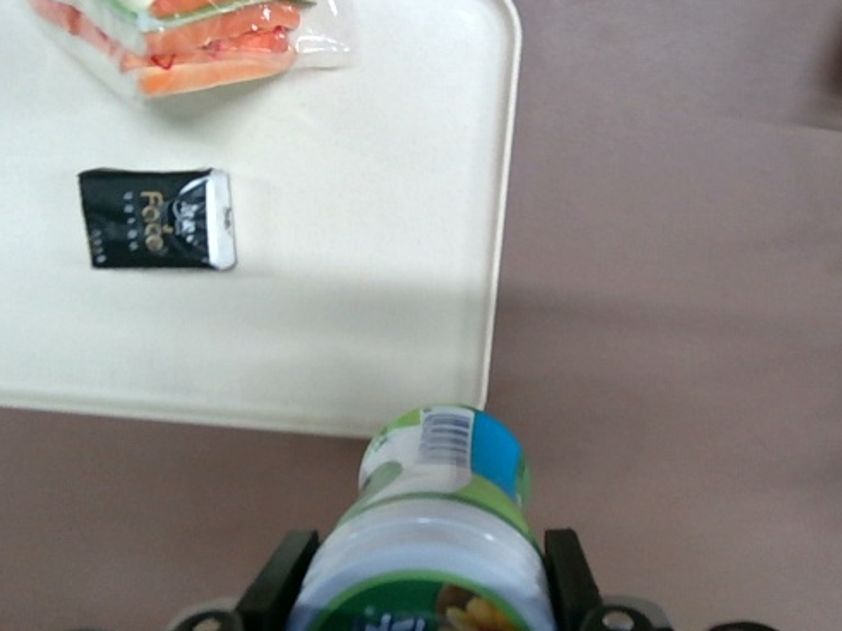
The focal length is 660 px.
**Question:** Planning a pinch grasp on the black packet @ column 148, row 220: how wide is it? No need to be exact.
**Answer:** 5 centimeters

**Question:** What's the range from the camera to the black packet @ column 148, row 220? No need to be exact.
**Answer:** 35 centimeters

